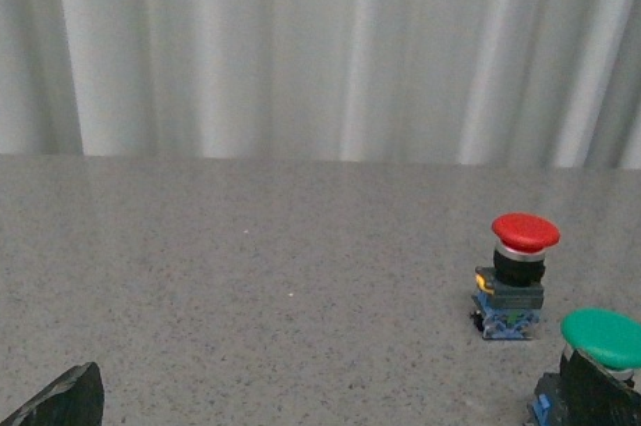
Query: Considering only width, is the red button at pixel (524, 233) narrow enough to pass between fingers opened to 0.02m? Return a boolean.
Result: False
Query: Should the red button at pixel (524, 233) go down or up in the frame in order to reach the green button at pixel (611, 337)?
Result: Down.
